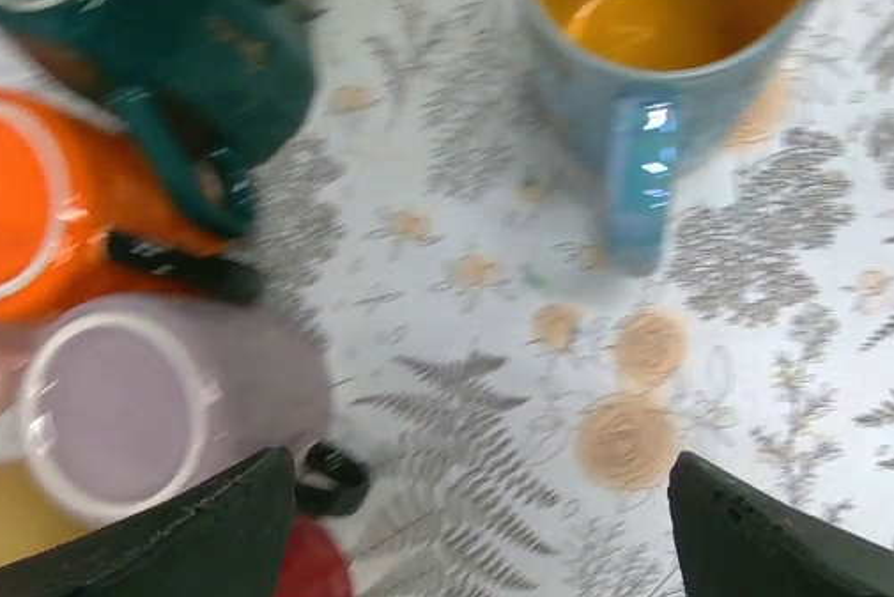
Q1. Would pushing the lilac mug near column 112, row 413 toward the blue mug near column 661, row 38 send it rightward in this image?
A1. yes

Q2. From the viewpoint of someone looking back toward the camera, is the blue mug near column 661, row 38 left of the lilac mug near column 112, row 413?
A2. yes

